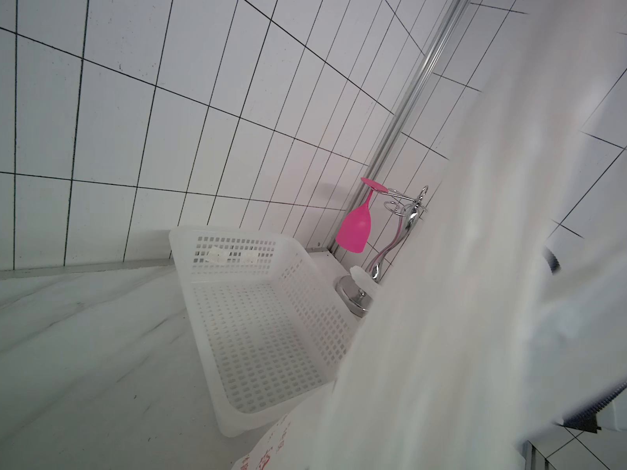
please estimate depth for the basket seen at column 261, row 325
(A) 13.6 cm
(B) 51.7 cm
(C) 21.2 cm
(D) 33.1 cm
(B) 51.7 cm

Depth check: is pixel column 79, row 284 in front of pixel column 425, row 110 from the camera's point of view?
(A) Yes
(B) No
(A) Yes

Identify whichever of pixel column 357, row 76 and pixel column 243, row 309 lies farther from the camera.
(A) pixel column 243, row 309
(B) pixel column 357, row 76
(B) pixel column 357, row 76

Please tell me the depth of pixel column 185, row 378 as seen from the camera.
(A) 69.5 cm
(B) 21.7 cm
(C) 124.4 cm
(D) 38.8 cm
(D) 38.8 cm

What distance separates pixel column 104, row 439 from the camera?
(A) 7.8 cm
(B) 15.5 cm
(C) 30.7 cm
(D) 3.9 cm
(C) 30.7 cm

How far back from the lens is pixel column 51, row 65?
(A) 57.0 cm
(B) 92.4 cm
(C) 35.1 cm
(C) 35.1 cm

